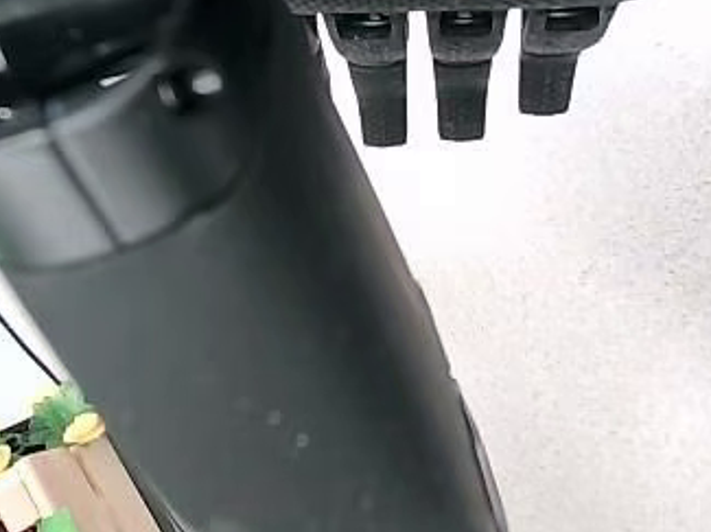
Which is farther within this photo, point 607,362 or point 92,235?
point 607,362

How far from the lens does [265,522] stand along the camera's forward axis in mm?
84

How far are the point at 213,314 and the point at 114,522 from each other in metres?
0.483

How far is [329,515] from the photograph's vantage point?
8.4cm

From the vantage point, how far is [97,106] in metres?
0.051

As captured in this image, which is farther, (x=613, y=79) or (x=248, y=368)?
(x=613, y=79)

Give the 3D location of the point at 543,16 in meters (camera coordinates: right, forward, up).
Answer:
(0.035, 0.116, 0.046)

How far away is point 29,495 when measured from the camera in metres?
0.456

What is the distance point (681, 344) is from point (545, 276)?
139mm

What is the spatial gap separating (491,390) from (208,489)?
0.673m

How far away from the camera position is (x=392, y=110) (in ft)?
0.529

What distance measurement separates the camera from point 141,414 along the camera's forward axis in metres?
0.072

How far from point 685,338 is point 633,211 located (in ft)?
0.427

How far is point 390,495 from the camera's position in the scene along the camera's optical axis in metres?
0.084

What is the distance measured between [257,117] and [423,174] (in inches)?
25.49

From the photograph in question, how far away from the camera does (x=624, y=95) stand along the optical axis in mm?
588

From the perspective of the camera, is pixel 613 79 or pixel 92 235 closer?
pixel 92 235

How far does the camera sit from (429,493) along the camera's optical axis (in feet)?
0.290

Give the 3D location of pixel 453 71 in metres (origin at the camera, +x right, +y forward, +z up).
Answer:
(0.023, 0.148, 0.045)

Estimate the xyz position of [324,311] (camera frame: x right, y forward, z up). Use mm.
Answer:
(-3, 69, -4)
